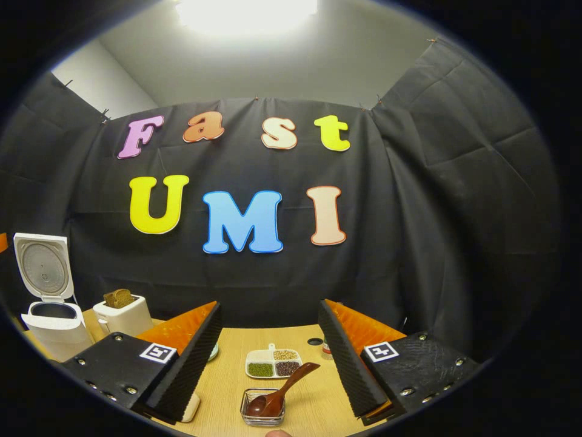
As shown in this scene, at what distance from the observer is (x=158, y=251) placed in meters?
0.74

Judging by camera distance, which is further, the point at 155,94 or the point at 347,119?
the point at 155,94

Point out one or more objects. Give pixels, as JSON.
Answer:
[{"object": "wooden spoon", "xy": [282, 388]}, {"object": "cooker", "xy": [54, 331]}, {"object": "wooden table", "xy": [233, 376]}, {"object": "small clear holder", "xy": [263, 409]}]

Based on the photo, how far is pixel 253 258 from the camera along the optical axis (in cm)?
80.6

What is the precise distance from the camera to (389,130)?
3.086 ft

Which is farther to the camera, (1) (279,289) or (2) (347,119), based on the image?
(2) (347,119)

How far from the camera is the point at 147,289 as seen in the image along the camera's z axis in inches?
27.44

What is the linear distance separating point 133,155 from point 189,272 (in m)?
0.81

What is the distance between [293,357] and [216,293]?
48.1 centimetres

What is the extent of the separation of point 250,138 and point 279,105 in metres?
0.38

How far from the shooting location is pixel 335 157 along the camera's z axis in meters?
0.97

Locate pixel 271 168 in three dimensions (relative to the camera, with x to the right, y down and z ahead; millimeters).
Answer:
(-88, -273, 905)

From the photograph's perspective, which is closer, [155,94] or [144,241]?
[144,241]

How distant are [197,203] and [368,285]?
890mm

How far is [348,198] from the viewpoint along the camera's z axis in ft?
3.00

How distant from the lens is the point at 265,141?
0.94 meters

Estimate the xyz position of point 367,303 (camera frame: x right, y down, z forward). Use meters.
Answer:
(0.353, 0.426, 0.754)

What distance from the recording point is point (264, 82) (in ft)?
5.70
